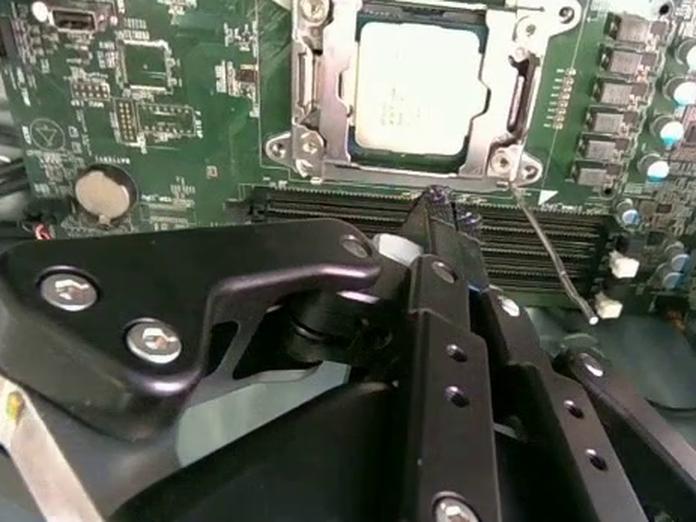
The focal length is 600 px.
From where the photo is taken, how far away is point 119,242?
8.6cm

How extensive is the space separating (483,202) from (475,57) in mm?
57

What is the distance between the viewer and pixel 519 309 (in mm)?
123

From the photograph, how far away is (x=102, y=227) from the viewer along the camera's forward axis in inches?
9.72

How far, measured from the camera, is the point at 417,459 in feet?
0.220

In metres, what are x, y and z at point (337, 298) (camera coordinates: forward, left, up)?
(0.106, 0.002, -0.007)

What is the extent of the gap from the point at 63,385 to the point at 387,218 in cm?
17.3

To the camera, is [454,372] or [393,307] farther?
[393,307]

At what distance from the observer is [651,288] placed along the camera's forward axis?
24.6cm

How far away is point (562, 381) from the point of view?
0.320ft

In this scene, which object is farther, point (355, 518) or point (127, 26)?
point (127, 26)

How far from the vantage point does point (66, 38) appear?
0.207m

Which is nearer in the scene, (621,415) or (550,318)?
(621,415)

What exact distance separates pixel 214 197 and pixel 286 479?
18.2 cm

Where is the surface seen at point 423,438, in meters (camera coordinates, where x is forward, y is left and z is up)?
(0.070, -0.009, -0.021)

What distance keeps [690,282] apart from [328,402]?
21.9 cm

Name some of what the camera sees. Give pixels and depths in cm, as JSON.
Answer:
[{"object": "cpu", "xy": [418, 83], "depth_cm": 19.8}]

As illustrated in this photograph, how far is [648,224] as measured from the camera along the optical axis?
0.229 meters
